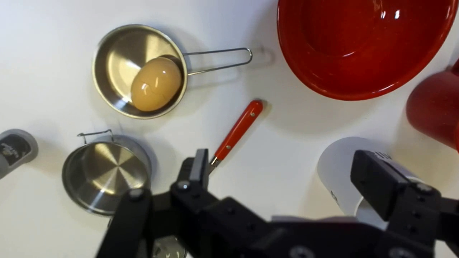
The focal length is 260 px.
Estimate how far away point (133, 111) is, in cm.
29.9
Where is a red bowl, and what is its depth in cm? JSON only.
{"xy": [359, 44], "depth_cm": 29.2}
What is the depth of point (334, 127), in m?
0.334
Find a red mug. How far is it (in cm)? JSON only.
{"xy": [432, 104], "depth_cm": 28.3}
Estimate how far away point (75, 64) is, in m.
0.298
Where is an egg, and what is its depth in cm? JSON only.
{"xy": [156, 81], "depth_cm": 27.0}
